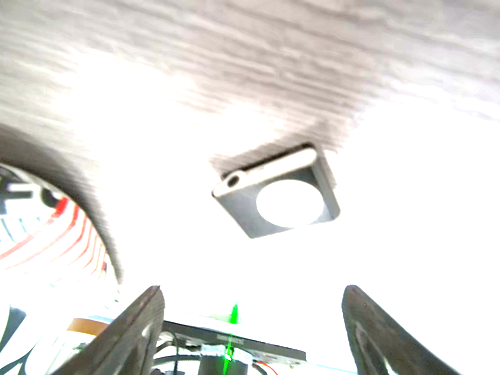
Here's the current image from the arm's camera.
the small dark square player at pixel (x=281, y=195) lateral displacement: Right by 0.4 inches.
